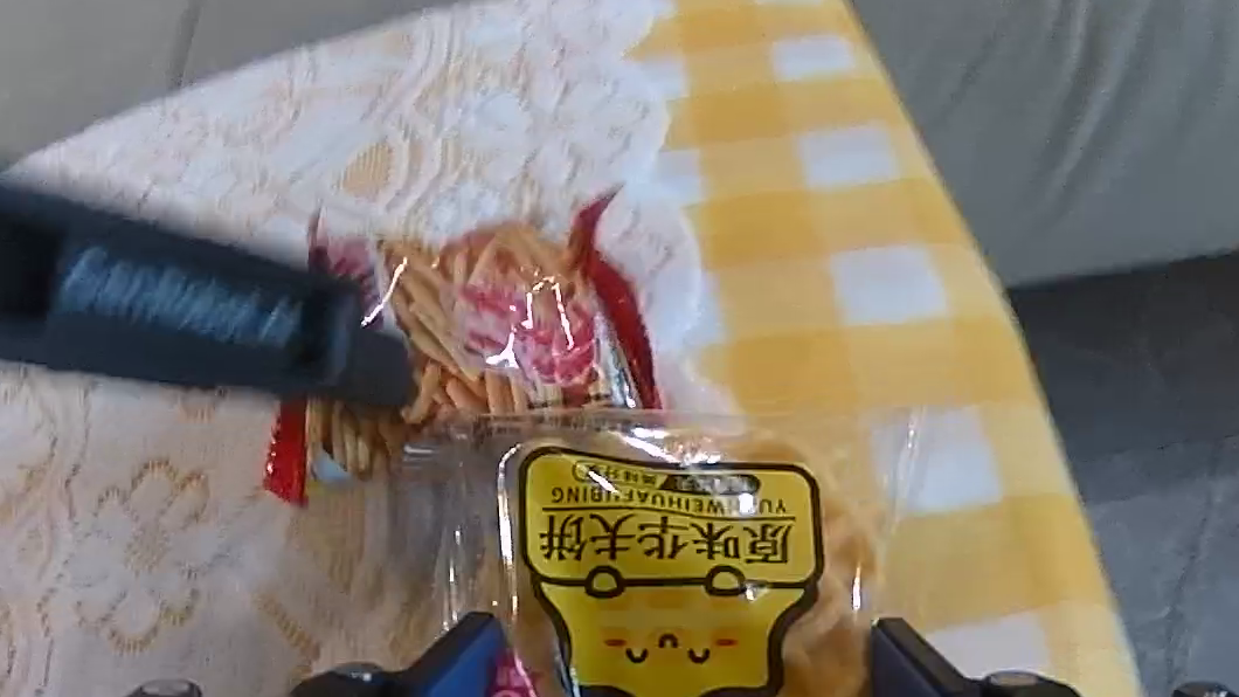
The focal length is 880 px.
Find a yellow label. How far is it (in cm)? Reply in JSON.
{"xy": [672, 579], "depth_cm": 13.2}
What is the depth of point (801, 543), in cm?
13.4
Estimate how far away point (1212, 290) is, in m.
0.699
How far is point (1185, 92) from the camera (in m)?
0.433
